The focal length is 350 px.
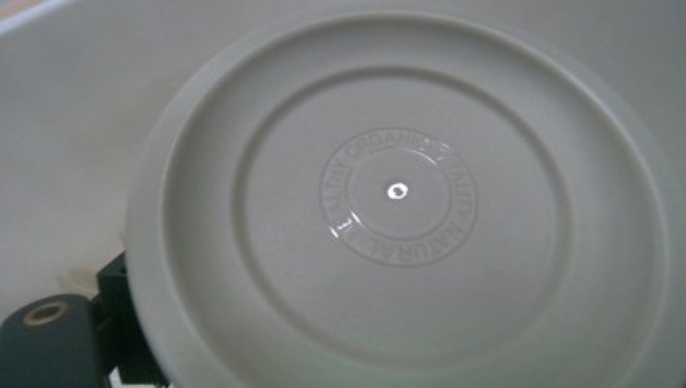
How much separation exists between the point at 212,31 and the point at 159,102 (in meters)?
0.031

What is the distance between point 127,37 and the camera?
0.306 ft

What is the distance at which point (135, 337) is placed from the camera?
0.066 meters

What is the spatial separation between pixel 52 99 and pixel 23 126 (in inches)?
0.41

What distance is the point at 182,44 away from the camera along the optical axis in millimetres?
103

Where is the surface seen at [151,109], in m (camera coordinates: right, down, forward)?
(-0.060, -0.027, 0.109)

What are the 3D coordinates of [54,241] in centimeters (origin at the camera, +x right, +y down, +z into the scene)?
(-9.6, 1.6, 11.6)

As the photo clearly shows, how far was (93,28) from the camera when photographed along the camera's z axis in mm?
88

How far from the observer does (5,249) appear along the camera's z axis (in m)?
0.108

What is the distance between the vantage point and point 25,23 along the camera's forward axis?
80 mm

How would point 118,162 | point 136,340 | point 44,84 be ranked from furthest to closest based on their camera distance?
point 118,162 > point 44,84 > point 136,340

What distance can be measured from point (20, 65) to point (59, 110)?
13 millimetres

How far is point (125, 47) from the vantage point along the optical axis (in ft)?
0.310

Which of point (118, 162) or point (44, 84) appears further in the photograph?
point (118, 162)

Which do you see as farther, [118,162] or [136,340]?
[118,162]

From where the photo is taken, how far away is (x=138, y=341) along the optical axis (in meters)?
0.066
